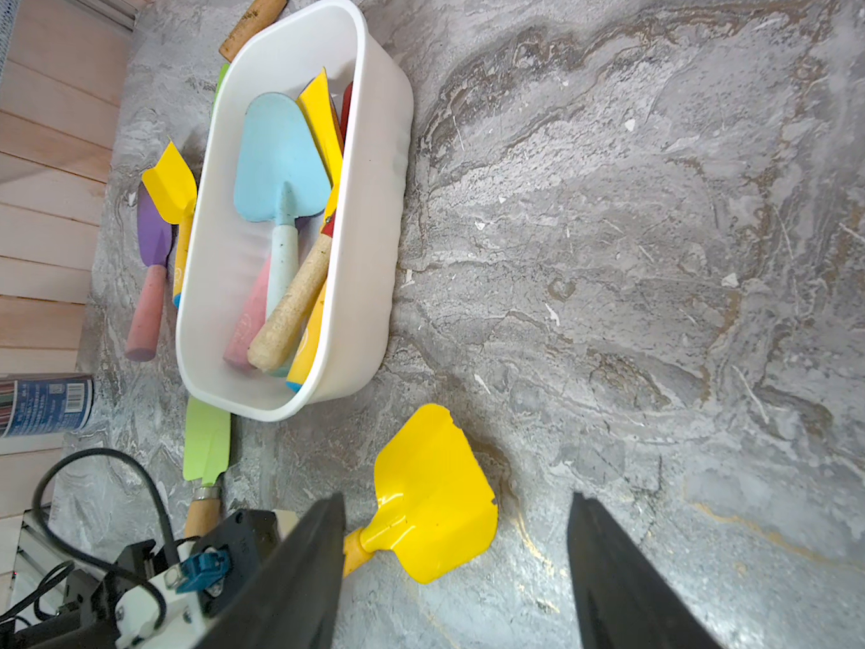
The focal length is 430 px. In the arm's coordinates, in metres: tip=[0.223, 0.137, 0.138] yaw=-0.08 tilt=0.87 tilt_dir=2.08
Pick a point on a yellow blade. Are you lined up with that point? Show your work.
Yellow blade: pixel (436, 497)
Where the gripper would land if it went straight down: (617, 448)
Error right in the image ≈ -0.098 m
Error up in the image ≈ -0.031 m
Image right, in the arm's axes = (cos(yaw), sin(yaw)) = (cos(-0.08), sin(-0.08)) = (0.997, -0.080)
Image up, in the arm's axes = (-sin(yaw), cos(yaw)) = (0.080, 0.997)
Move = error right × image right + error up × image up = -0.098 × (0.997, -0.080) + (-0.031) × (0.080, 0.997) = (-0.100, -0.023) m
Goal = tip + move = (0.223, 0.137) + (-0.100, -0.023) = (0.123, 0.114) m
Length of the move = √((-0.100)² + (-0.023)²) = 0.103 m
Lined up (within 0.02 m)? 0.103 ≥ 0.02, so no
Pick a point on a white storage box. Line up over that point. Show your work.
White storage box: pixel (375, 219)
Where the gripper would land if it went straight down: (617, 448)
Error right in the image ≈ -0.122 m
Error up in the image ≈ 0.118 m
Image right, in the arm's axes = (cos(yaw), sin(yaw)) = (cos(-0.08), sin(-0.08)) = (0.997, -0.080)
Image up, in the arm's axes = (-sin(yaw), cos(yaw)) = (0.080, 0.997)
Move = error right × image right + error up × image up = -0.122 × (0.997, -0.080) + 0.118 × (0.080, 0.997) = (-0.112, 0.127) m
Goal = tip + move = (0.223, 0.137) + (-0.112, 0.127) = (0.111, 0.264) m
Length of the move = √((-0.112)² + 0.127²) = 0.169 m
Lined up before moving (within 0.02 m)? 0.169 ≥ 0.02, so no
